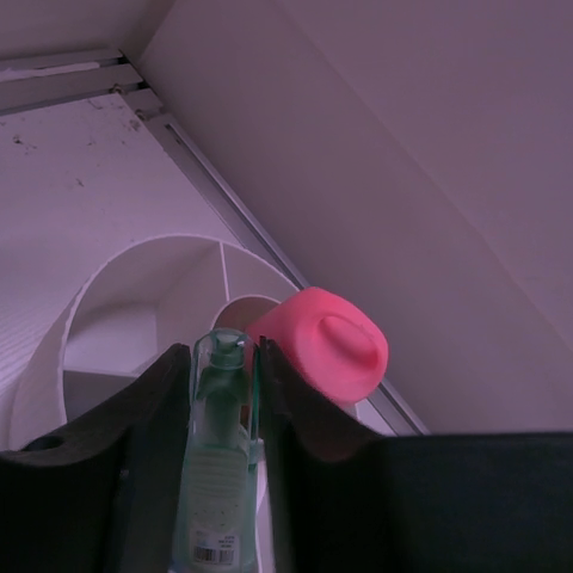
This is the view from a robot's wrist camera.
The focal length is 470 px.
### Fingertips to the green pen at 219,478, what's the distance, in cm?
That's about 3.9 centimeters.

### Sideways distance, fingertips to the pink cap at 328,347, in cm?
Roughly 3.3 centimeters right.

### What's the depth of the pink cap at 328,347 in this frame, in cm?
15.1 centimeters or so.

